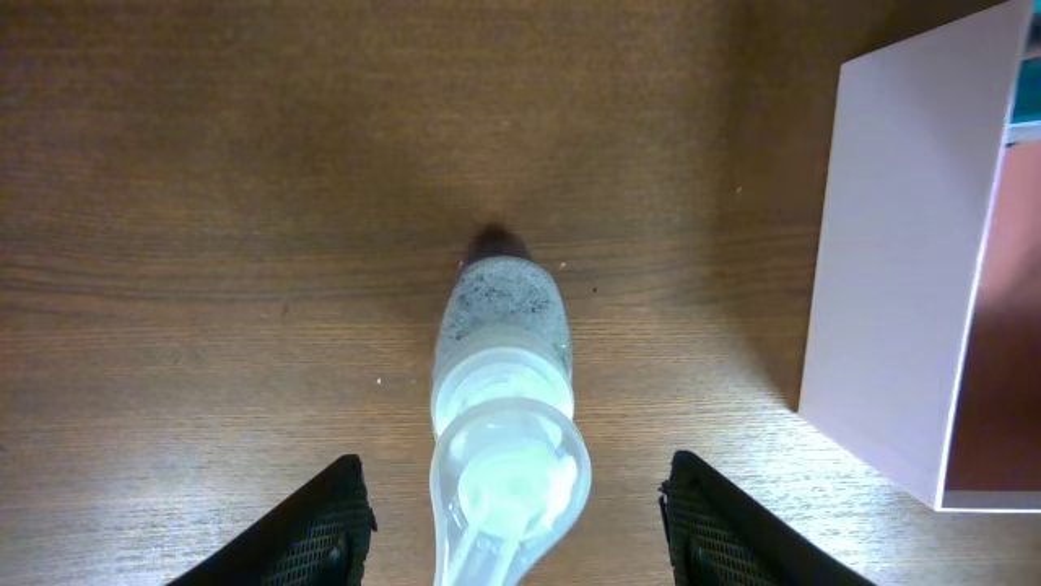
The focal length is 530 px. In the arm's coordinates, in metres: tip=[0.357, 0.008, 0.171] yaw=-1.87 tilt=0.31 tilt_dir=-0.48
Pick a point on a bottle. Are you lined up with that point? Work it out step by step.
Bottle: pixel (493, 490)
Going straight down, the gripper lands at: (515, 463)
Gap right in the picture ≈ -0.004 m
Gap up in the picture ≈ -0.005 m
Picture right, in the arm's axes = (cos(yaw), sin(yaw)) = (cos(-1.87), sin(-1.87)) = (-0.295, -0.956)
Picture up, in the arm's axes = (-sin(yaw), cos(yaw)) = (0.956, -0.295)
Move = gap right × picture right + gap up × picture up = -0.004 × (-0.295, -0.956) + (-0.005) × (0.956, -0.295) = (-0.004, 0.005) m
Goal = tip + move = (0.357, 0.008) + (-0.004, 0.005) = (0.353, 0.013) m
Distance to move = √((-0.004)² + 0.005²) = 0.006 m
Lined up (within 0.02 m)? 0.006 < 0.02, so yes
